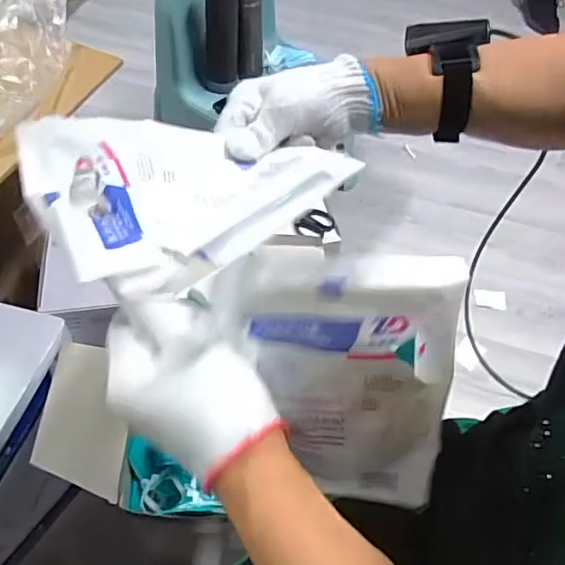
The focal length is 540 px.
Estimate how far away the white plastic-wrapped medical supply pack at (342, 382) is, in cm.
30.5
